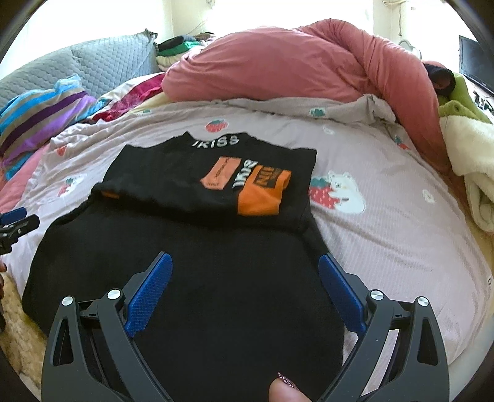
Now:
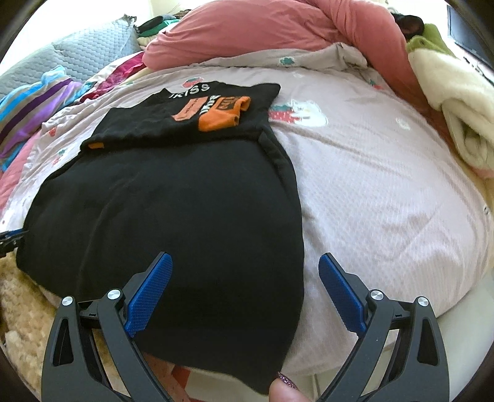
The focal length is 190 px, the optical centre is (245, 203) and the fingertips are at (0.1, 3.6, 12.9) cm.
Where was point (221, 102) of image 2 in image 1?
[259, 174]
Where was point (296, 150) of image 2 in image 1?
[339, 249]
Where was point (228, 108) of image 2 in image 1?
[268, 185]
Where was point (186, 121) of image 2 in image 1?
[220, 193]
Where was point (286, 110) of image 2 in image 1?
[325, 187]
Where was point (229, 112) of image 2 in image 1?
[270, 193]
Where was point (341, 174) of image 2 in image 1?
[377, 278]
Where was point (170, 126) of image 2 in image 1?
[202, 201]
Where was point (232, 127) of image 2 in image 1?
[274, 215]
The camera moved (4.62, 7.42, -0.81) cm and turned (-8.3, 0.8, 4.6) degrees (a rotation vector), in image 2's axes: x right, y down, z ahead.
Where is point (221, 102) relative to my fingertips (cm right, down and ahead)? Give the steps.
Same point in image 1: (259, 174)
Lens distortion: too large to triangulate
Depth ~ 25.6 cm
Right of the camera ~ -3.6 cm
Down from the camera ~ -15.1 cm
Offset = (right, down, depth) - fingertips = (-3.6, -15.1, 25.6) - (0.1, 3.6, 12.9) = (-3.7, -18.7, 12.7) cm
Between the fingers? no
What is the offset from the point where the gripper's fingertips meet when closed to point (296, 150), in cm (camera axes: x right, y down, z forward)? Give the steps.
Same point in image 1: (339, 249)
Lens distortion: too large to triangulate
Depth ~ 20.0 cm
Right of the camera ~ 5.7 cm
Down from the camera ~ -5.9 cm
Offset = (right, down, depth) - fingertips = (5.7, -5.9, 20.0) - (0.1, 3.6, 12.9) = (5.6, -9.5, 7.1) cm
Between the fingers? no
